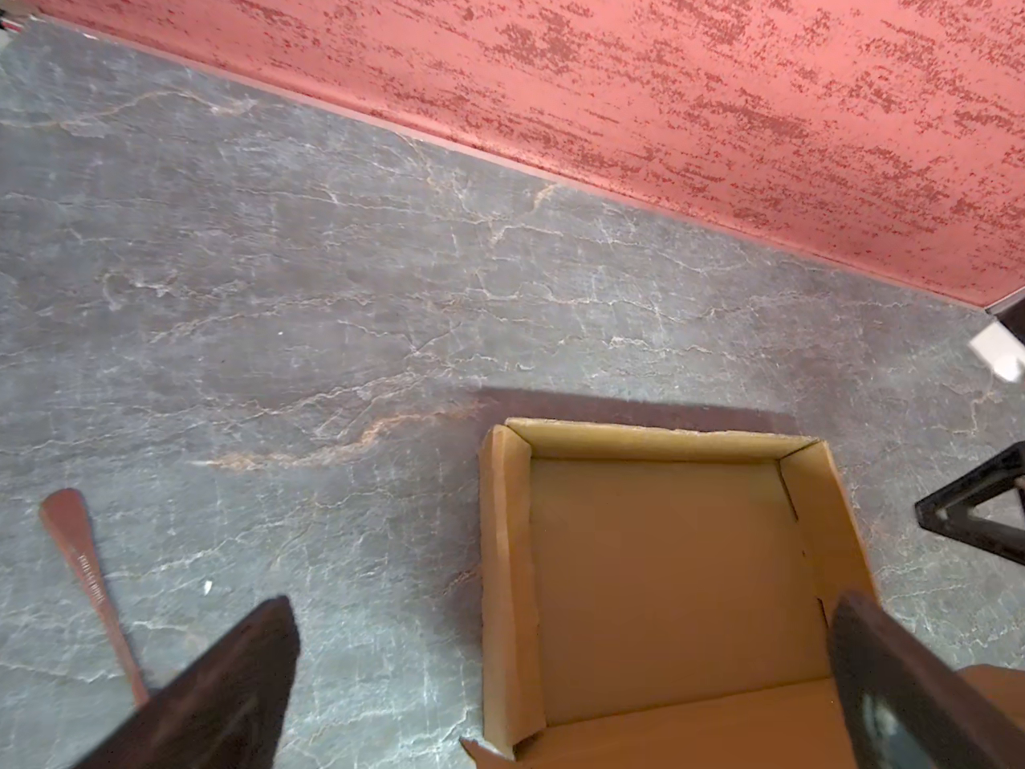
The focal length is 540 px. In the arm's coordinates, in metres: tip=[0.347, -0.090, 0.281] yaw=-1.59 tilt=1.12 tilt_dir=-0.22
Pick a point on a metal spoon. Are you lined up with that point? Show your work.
Metal spoon: at (86, 572)
Where the gripper would land if lowered straight down: (379, 687)
Gap right in the picture ≈ -0.154 m
Gap up in the picture ≈ 0.045 m
Picture right, in the arm's axes = (cos(yaw), sin(yaw)) = (cos(-1.59), sin(-1.59)) = (-0.019, -1.000)
Picture up, in the arm's axes = (-sin(yaw), cos(yaw)) = (1.000, -0.019)
Move = gap right × picture right + gap up × picture up = -0.154 × (-0.019, -1.000) + 0.045 × (1.000, -0.019) = (0.048, 0.153) m
New position = tip + move = (0.347, -0.090) + (0.048, 0.153) = (0.395, 0.063) m
Length of the move = √(0.048² + 0.153²) = 0.160 m
Lined up (within 0.02 m)? 0.160 ≥ 0.02, so no
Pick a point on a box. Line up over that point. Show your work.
Box: at (666, 572)
Where the gripper would land if lowered straight down: (379, 687)
Gap right in the picture ≈ 0.192 m
Gap up in the picture ≈ 0.069 m
Picture right, in the arm's axes = (cos(yaw), sin(yaw)) = (cos(-1.59), sin(-1.59)) = (-0.019, -1.000)
Picture up, in the arm's axes = (-sin(yaw), cos(yaw)) = (1.000, -0.019)
Move = gap right × picture right + gap up × picture up = 0.192 × (-0.019, -1.000) + 0.069 × (1.000, -0.019) = (0.065, -0.193) m
New position = tip + move = (0.347, -0.090) + (0.065, -0.193) = (0.412, -0.283) m
Length of the move = √(0.065² + (-0.193)²) = 0.204 m
Lined up before the move (within 0.02 m)? 0.204 ≥ 0.02, so no
